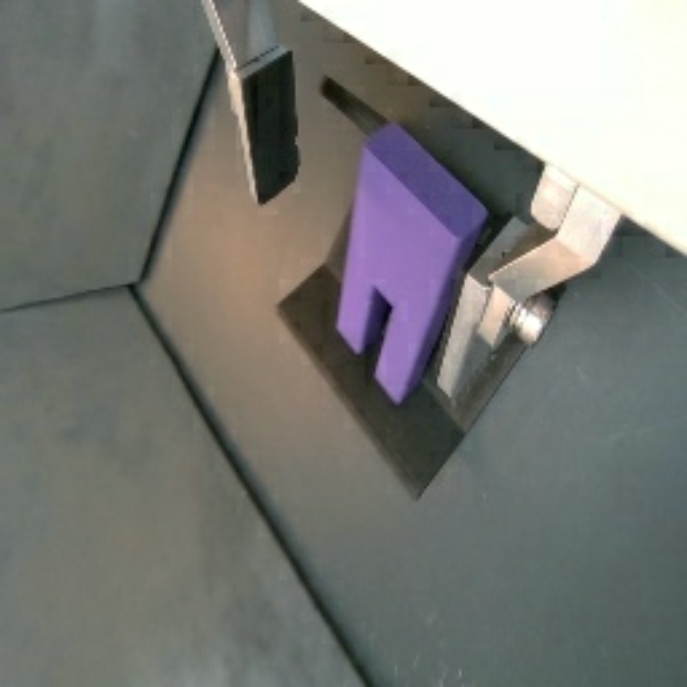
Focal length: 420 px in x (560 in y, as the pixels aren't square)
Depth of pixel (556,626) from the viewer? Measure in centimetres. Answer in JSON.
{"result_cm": 22.2}
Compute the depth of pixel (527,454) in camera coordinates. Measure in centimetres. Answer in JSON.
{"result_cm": 22.4}
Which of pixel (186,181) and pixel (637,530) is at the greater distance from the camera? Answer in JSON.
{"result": "pixel (186,181)"}
